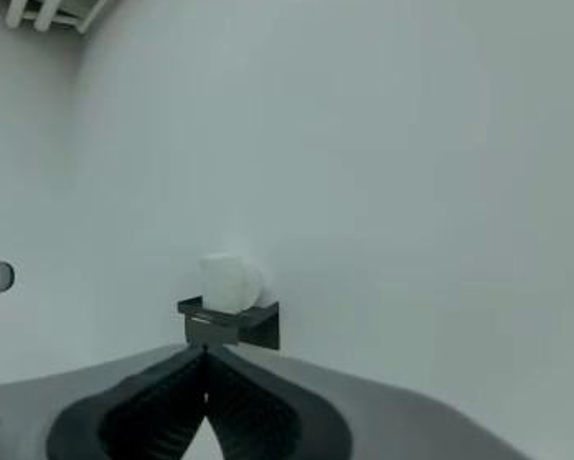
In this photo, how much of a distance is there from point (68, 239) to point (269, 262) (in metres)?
1.08

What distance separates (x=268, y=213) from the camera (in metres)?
0.49

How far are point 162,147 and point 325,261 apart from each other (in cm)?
53.5

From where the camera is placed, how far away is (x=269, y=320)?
47.3 cm

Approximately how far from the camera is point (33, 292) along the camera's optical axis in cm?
75.1

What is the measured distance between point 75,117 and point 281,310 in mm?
1418

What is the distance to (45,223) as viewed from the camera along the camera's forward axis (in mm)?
841

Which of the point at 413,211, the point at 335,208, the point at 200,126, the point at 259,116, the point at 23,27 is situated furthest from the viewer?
the point at 23,27

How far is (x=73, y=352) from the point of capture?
847 mm

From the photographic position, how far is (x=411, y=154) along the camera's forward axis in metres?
0.39

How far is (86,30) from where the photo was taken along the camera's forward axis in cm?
101.5

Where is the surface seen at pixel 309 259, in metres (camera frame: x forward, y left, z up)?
(0.457, -0.040, -0.052)

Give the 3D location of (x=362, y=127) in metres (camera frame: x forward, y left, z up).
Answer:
(0.422, -0.133, 0.169)

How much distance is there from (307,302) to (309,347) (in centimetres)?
8.3

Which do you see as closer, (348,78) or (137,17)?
(348,78)

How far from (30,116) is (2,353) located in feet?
4.09

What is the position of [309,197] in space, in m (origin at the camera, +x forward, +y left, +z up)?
(0.458, -0.040, 0.058)

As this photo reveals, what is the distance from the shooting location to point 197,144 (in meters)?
0.57

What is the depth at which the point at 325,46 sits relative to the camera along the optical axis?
44.3 cm

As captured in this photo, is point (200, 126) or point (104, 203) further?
point (104, 203)

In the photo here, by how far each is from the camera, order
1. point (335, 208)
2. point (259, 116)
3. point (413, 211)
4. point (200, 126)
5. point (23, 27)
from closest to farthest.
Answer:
point (413, 211)
point (335, 208)
point (259, 116)
point (200, 126)
point (23, 27)

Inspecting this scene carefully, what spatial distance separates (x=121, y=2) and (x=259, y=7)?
1047 mm

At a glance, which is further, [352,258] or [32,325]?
[32,325]
